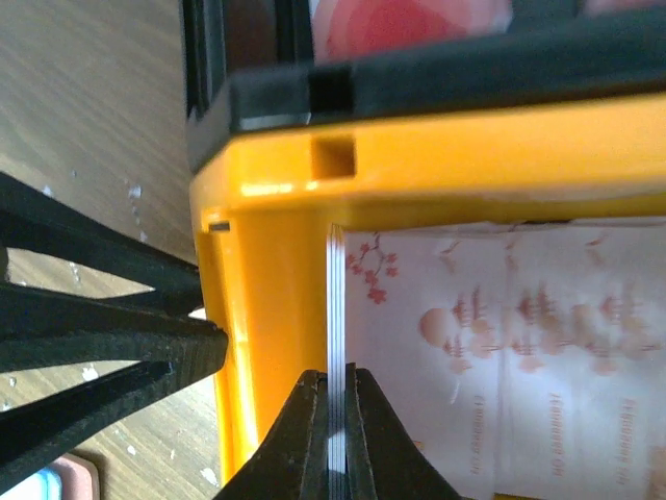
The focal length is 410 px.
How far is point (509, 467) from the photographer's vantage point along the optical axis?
122 mm

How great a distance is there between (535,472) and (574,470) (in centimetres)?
1.1

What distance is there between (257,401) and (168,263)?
50mm

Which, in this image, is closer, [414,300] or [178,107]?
[414,300]

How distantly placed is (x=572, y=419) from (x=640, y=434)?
1.7 cm

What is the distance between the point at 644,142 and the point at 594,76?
0.51 inches

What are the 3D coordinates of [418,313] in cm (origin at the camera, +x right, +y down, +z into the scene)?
(2.5, 1.8, 12.1)

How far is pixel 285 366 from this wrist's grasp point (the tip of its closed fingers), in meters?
0.022

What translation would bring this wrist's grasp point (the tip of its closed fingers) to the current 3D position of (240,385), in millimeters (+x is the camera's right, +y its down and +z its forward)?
(-26, 4, 15)

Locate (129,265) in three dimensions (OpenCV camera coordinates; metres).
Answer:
(-0.061, 0.004, 0.120)

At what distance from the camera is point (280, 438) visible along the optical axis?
6.1 cm

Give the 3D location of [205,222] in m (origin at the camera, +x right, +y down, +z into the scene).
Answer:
(-0.032, -0.007, 0.101)

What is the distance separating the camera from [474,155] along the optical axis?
0.069 m

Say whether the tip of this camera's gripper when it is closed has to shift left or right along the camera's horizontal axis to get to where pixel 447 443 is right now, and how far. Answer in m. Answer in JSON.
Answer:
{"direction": "right", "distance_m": 0.034}

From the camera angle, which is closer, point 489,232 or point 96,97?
point 489,232

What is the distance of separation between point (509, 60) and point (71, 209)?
0.376 feet

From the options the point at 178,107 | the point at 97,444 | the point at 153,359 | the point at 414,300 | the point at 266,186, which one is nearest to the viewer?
the point at 266,186

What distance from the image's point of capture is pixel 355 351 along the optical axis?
0.123 meters

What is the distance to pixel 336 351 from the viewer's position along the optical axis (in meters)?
0.088

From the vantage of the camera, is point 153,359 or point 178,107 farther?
point 178,107

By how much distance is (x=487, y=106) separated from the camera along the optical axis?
0.068 m

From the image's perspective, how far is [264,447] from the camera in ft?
0.194

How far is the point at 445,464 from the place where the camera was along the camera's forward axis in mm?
125

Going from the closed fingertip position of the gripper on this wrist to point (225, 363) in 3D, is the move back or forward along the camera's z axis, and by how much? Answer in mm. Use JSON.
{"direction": "forward", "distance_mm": 20}

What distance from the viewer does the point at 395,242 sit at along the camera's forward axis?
120 mm

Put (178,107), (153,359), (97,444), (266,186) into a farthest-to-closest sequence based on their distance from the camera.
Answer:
(97,444)
(178,107)
(153,359)
(266,186)

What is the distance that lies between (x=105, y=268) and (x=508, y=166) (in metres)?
0.110
